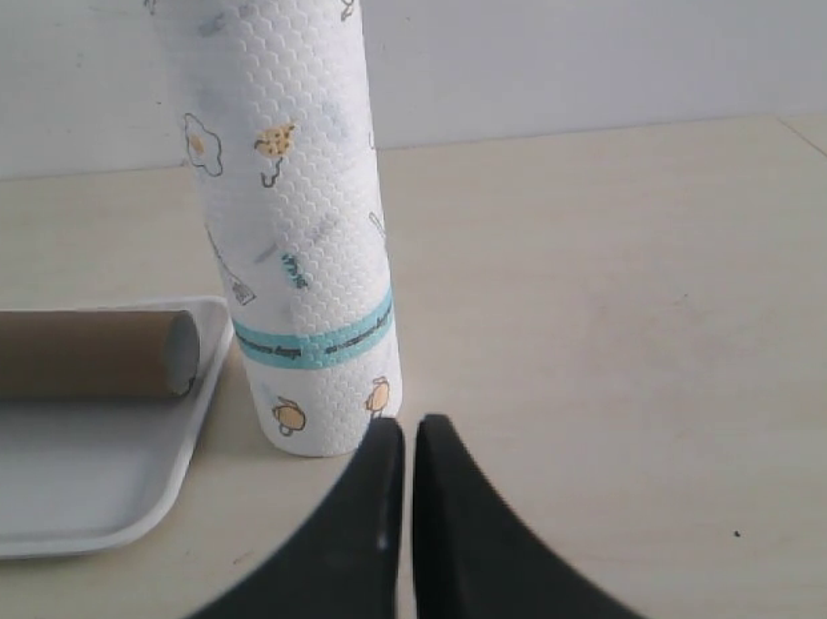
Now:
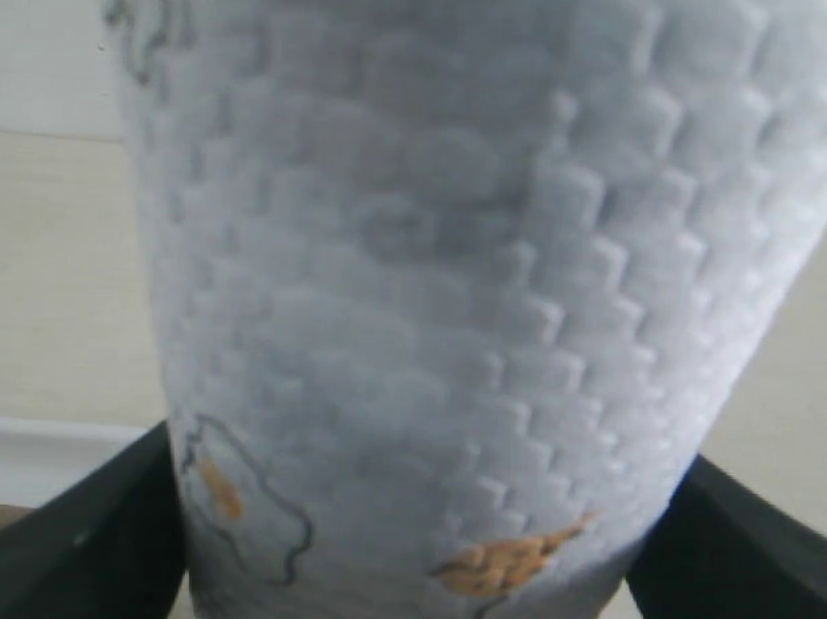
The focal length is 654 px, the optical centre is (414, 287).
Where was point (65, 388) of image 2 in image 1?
[157, 291]
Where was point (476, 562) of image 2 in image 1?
[264, 139]
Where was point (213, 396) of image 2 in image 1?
[184, 100]
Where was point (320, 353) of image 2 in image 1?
[201, 68]
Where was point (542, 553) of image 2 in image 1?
[285, 136]
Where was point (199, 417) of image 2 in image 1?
[183, 113]
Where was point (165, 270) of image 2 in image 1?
[166, 64]
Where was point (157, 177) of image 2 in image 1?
[160, 36]
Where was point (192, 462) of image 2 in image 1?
[187, 138]
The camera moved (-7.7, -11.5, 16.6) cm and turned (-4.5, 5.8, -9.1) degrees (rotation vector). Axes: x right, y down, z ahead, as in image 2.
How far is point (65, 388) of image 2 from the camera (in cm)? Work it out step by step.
Match in image 1: (157, 291)
Lens distortion: small
Without the rotation = (157, 291) rotated by (4.5, -5.8, 9.1) degrees = (83, 190)
Disparity in y = 190 - 388 = -198 px
Pixels from centre = 190 - 287 = -97 px
Depth = (focal length · move down - pixels from centre · move ahead) / disparity = (654 · (-11.5) - (-97) · 16.6) / (-198) = (-7521 - (-1610.2)) / (-198) = -5910.8 / (-198) = 29.9 cm
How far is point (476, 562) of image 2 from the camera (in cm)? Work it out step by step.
Match in image 1: (264, 139)
Lens distortion: small
Without the rotation = (264, 139) rotated by (4.5, -5.8, 9.1) degrees = (219, 51)
Disparity in y = 51 - 562 = -511 px
Pixels from centre = 51 - 287 = -236 px
Depth = (focal length · move down - pixels from centre · move ahead) / disparity = (654 · (-11.5) - (-236) · 16.6) / (-511) = (-7521 - (-3917.6)) / (-511) = -3603.4 / (-511) = 7.1 cm
